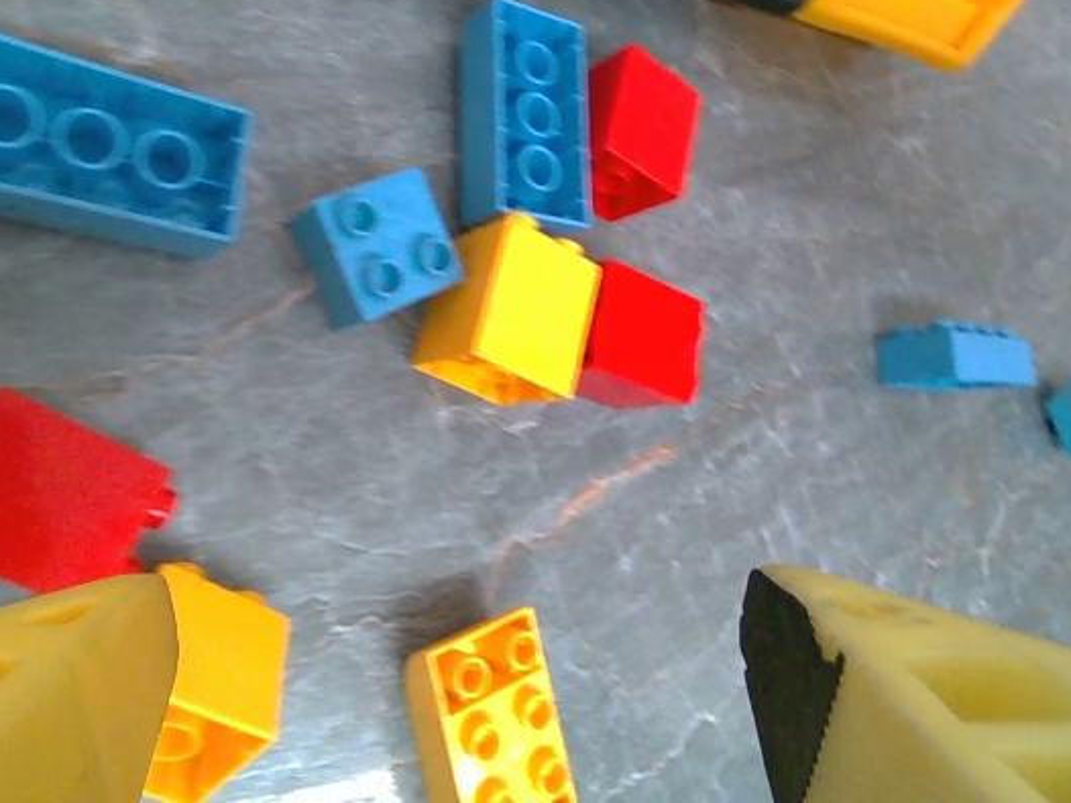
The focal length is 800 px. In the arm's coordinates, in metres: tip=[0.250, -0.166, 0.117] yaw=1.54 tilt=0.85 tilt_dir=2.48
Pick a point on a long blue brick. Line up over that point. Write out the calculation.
Long blue brick: at (72, 135)
Spot straight below the gripper: (196, 550)
Gap right in the picture ≈ -0.036 m
Gap up in the picture ≈ 0.086 m
Picture right, in the arm's axes = (cos(yaw), sin(yaw)) = (cos(1.54), sin(1.54)) = (0.031, 1.000)
Picture up, in the arm's axes = (-sin(yaw), cos(yaw)) = (-1.000, 0.031)
Move = gap right · picture right + gap up · picture up = -0.036 · (0.031, 1.000) + 0.086 · (-1.000, 0.031) = (-0.087, -0.033) m
New position = tip + move = (0.250, -0.166) + (-0.087, -0.033) = (0.163, -0.199) m
Distance to move = √((-0.087)² + (-0.033)²) = 0.093 m
Lined up before moving (within 0.02 m)? 0.093 ≥ 0.02, so no
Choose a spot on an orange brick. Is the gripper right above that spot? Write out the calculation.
Orange brick: at (495, 712)
Spot straight below the gripper: (196, 550)
Gap right in the picture ≈ 0.068 m
Gap up in the picture ≈ -0.041 m
Picture right, in the arm's axes = (cos(yaw), sin(yaw)) = (cos(1.54), sin(1.54)) = (0.031, 1.000)
Picture up, in the arm's axes = (-sin(yaw), cos(yaw)) = (-1.000, 0.031)
Move = gap right · picture right + gap up · picture up = 0.068 · (0.031, 1.000) + (-0.041) · (-1.000, 0.031) = (0.043, 0.067) m
New position = tip + move = (0.250, -0.166) + (0.043, 0.067) = (0.293, -0.099) m
Distance to move = √(0.043² + 0.067²) = 0.080 m
Lined up (within 0.02 m)? 0.080 ≥ 0.02, so no
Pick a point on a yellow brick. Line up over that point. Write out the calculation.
Yellow brick: at (512, 308)
Spot straight below the gripper: (196, 550)
Gap right in the picture ≈ 0.066 m
Gap up in the picture ≈ 0.057 m
Picture right, in the arm's axes = (cos(yaw), sin(yaw)) = (cos(1.54), sin(1.54)) = (0.031, 1.000)
Picture up, in the arm's axes = (-sin(yaw), cos(yaw)) = (-1.000, 0.031)
Move = gap right · picture right + gap up · picture up = 0.066 · (0.031, 1.000) + 0.057 · (-1.000, 0.031) = (-0.055, 0.068) m
New position = tip + move = (0.250, -0.166) + (-0.055, 0.068) = (0.195, -0.098) m
Distance to move = √((-0.055)² + 0.068²) = 0.087 m
Lined up before moving (within 0.02 m)? 0.087 ≥ 0.02, so no
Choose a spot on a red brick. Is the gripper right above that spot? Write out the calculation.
Red brick: at (644, 335)
Spot straight below the gripper: (196, 550)
Gap right in the picture ≈ 0.111 m
Gap up in the picture ≈ 0.054 m
Picture right, in the arm's axes = (cos(yaw), sin(yaw)) = (cos(1.54), sin(1.54)) = (0.031, 1.000)
Picture up, in the arm's axes = (-sin(yaw), cos(yaw)) = (-1.000, 0.031)
Move = gap right · picture right + gap up · picture up = 0.111 · (0.031, 1.000) + 0.054 · (-1.000, 0.031) = (-0.051, 0.113) m
New position = tip + move = (0.250, -0.166) + (-0.051, 0.113) = (0.199, -0.053) m
Distance to move = √((-0.051)² + 0.113²) = 0.124 m
Lined up (within 0.02 m)? 0.124 ≥ 0.02, so no
